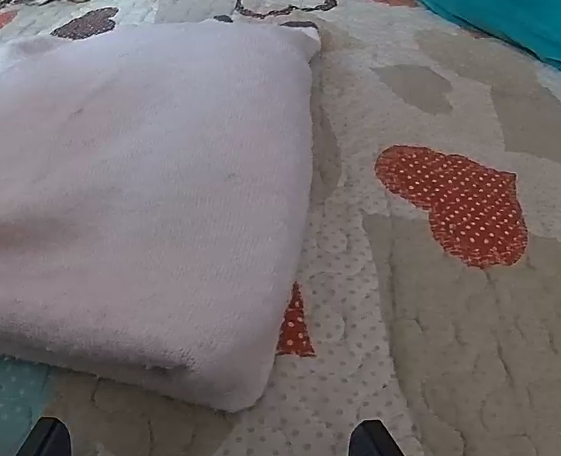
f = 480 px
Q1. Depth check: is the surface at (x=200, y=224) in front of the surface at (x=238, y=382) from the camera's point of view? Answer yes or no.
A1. No

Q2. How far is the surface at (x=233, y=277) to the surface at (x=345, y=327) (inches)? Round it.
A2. 2 inches

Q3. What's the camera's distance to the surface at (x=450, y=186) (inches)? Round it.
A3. 9 inches

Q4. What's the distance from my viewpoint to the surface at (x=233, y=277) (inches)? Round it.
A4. 5 inches

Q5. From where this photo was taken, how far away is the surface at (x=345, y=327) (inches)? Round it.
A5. 7 inches

